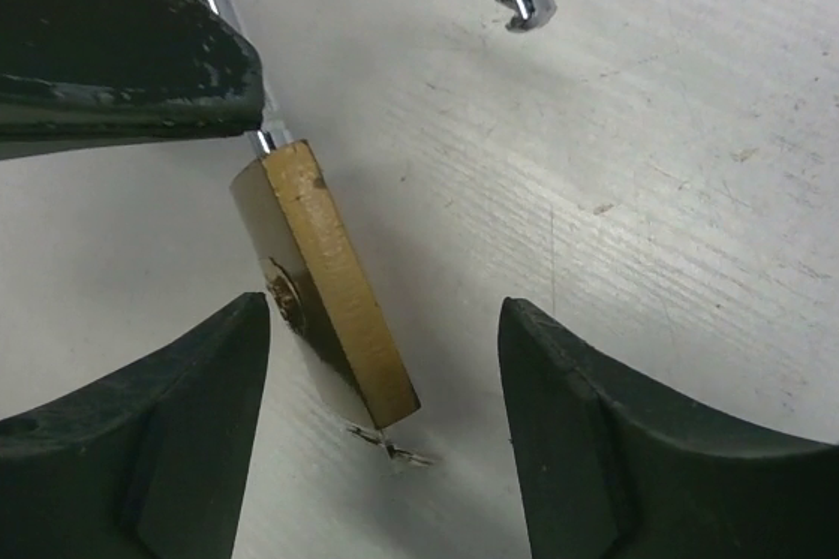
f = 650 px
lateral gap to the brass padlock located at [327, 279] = left by 10 mm
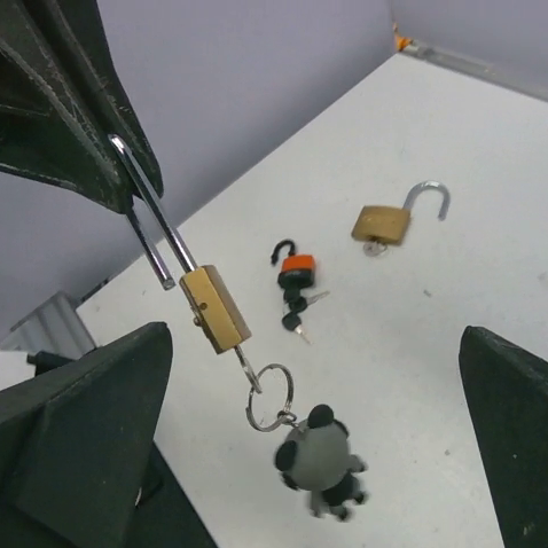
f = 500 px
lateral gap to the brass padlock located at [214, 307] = left by 29 mm
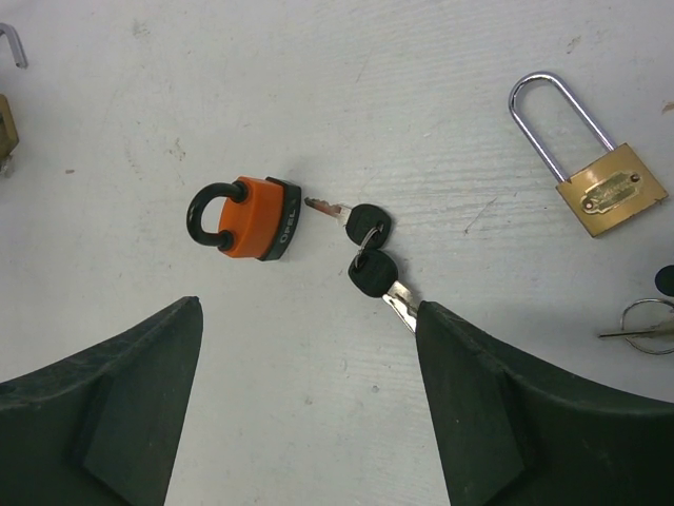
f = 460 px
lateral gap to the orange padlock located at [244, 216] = left by 33 mm
